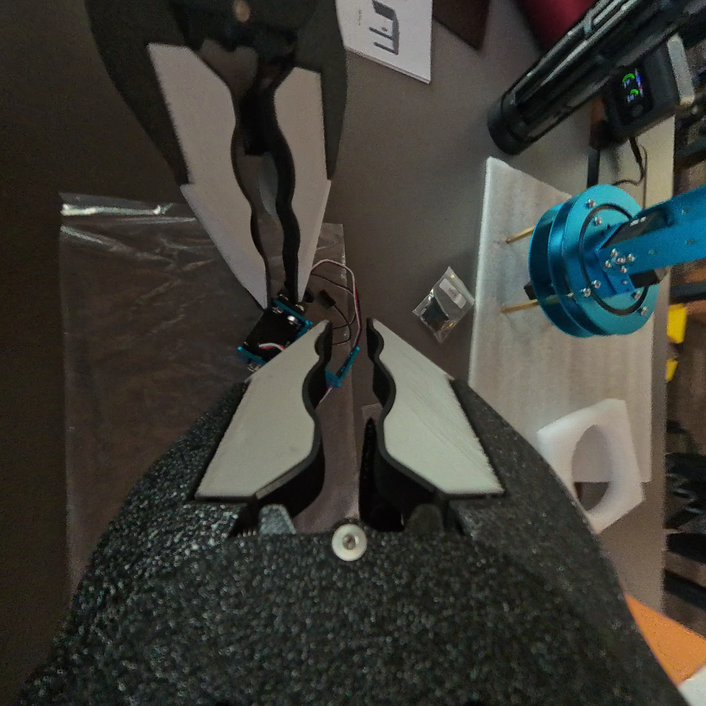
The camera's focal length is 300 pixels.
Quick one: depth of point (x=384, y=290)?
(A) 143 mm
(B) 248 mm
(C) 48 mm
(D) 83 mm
B
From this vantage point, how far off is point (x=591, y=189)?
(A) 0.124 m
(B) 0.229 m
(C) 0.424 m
B
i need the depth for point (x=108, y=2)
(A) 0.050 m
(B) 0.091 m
B
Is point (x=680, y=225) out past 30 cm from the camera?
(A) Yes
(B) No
B
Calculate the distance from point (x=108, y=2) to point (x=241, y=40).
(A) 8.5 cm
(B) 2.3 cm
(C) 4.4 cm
C
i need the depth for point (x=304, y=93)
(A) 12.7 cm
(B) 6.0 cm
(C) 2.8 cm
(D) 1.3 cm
A
